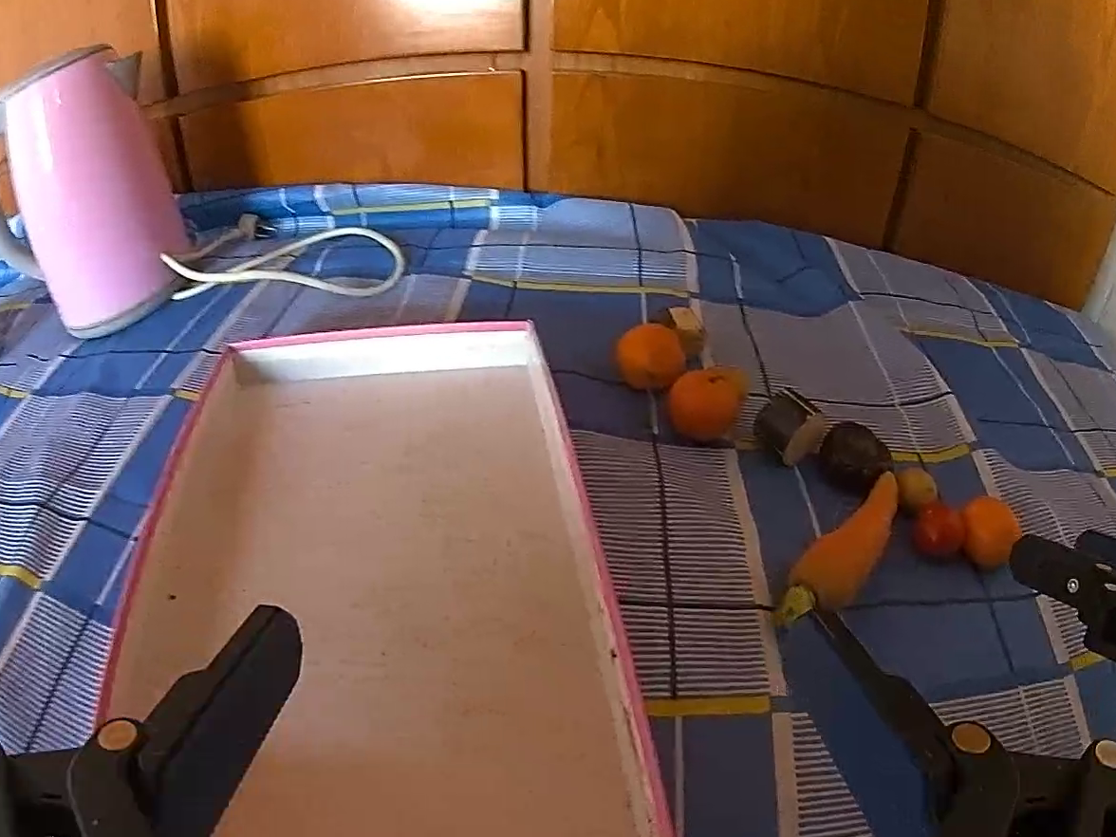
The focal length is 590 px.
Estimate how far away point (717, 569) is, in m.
0.245
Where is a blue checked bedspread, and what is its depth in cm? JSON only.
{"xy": [49, 477], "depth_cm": 26.4}
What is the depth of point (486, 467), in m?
0.285
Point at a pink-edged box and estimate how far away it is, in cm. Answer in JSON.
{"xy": [455, 772], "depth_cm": 17.4}
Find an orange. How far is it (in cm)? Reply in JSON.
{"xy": [650, 357], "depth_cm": 32.3}
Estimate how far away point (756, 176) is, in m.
0.502
